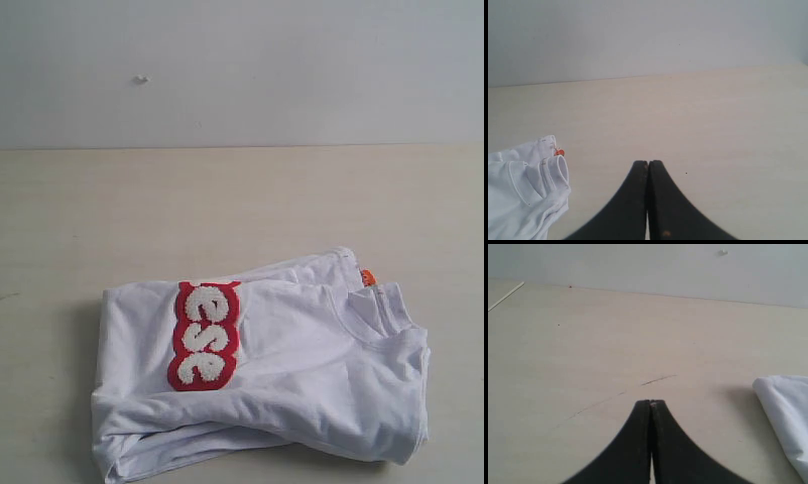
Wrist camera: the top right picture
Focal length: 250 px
Question: Depth reading at the point at (694, 174) (cm)?
Answer: approximately 36.5 cm

Question: How far is the collar at (558, 172) from me, looking through this camera (cm)?
Answer: approximately 36.9 cm

Question: At what distance from the camera does the point at (575, 136) appear (cm)?
Answer: approximately 46.3 cm

Question: At what distance from the camera does the point at (717, 22) appear (cm)?
Answer: approximately 57.9 cm

